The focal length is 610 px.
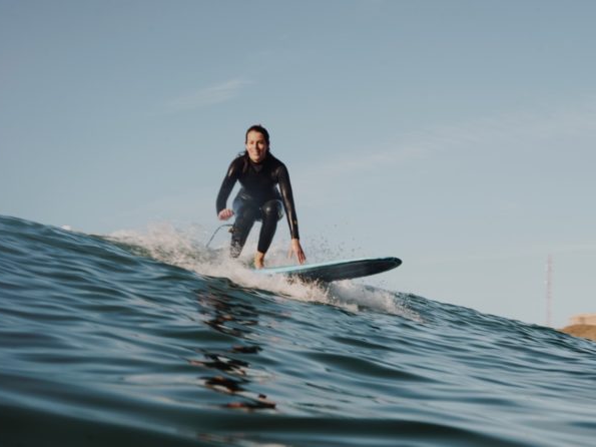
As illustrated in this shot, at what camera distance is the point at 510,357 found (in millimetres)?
6718

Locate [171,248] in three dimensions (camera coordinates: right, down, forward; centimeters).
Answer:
(-219, 43, 1069)

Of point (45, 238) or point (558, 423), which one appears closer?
point (558, 423)

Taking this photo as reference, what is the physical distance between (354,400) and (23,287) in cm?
366

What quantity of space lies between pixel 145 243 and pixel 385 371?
7.24 metres

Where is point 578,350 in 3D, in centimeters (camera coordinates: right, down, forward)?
(403, 182, 877)

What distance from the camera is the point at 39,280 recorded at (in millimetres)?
6020

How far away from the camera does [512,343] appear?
8257mm

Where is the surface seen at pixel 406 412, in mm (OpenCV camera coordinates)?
(536, 935, 3034)

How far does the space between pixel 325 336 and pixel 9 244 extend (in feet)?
15.2

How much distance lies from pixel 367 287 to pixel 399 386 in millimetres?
6554

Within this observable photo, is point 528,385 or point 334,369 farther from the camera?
point 528,385

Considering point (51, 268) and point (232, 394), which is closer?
point (232, 394)

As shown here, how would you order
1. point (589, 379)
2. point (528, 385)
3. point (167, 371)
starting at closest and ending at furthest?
1. point (167, 371)
2. point (528, 385)
3. point (589, 379)

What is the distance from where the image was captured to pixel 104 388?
8.55ft

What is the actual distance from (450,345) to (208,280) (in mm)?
3018

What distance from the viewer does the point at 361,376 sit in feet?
13.2

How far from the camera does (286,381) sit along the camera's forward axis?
341 cm

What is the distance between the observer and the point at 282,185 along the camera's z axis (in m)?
8.66

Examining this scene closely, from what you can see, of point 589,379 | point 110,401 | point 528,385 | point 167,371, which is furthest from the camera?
point 589,379

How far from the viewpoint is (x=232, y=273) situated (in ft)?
28.1

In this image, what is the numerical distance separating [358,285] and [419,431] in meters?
6.96

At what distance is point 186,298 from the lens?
614cm
